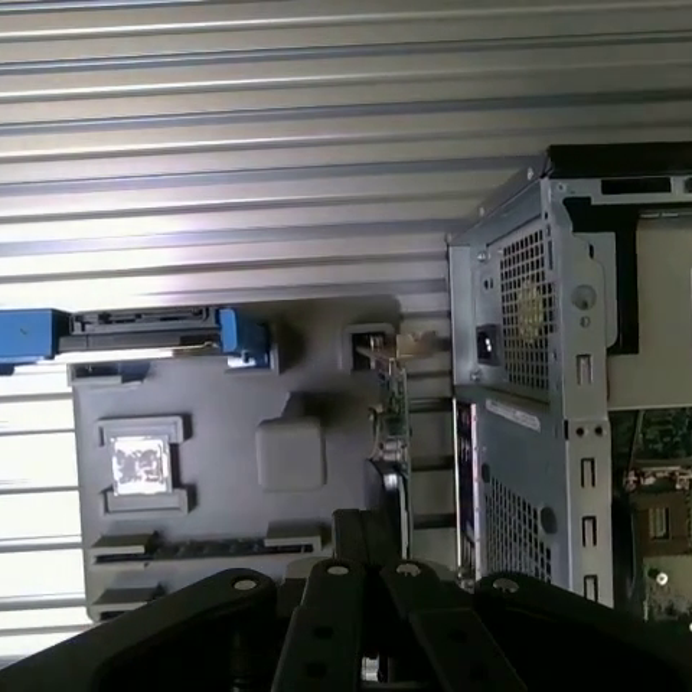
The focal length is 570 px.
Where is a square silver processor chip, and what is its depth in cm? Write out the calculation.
Location: (139, 457)
Endpoints: (139, 437), (143, 493)
Size in the image = sqrt((143 - 139)^2 + (493 - 437)^2) = 56 px
Real size: about 3.6 cm
Depth = focal length * real size / size in the image = 570 * 3.6 / 56 = 36.6 cm
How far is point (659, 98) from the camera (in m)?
0.378
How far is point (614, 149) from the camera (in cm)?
21.2
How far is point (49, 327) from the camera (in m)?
0.219
